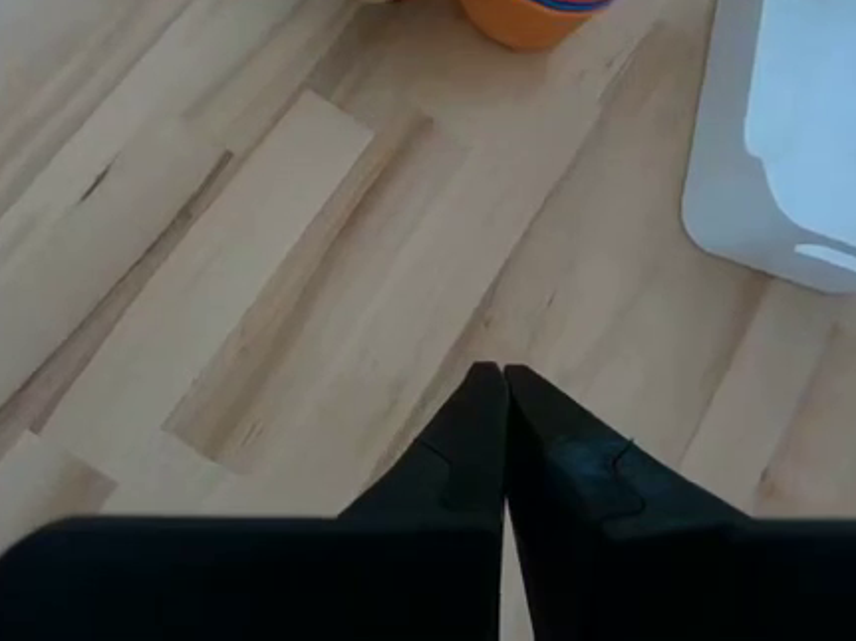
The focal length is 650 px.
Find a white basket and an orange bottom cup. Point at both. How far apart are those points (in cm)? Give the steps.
White basket: pixel (853, 173), depth ≈ 39.3 cm
Orange bottom cup: pixel (517, 22), depth ≈ 32.1 cm
Difference in the image plane ≈ 22.3 cm
Depth difference = 39.3 - 32.1 = 7.2 cm
Total distance = sqrt(difference in the image plane^2 + depth difference^2) = sqrt(22.3^2 + 7.2^2) = 23.4 cm
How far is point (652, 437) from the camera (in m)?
0.341
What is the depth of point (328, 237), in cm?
31.8
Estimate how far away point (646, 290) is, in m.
0.352
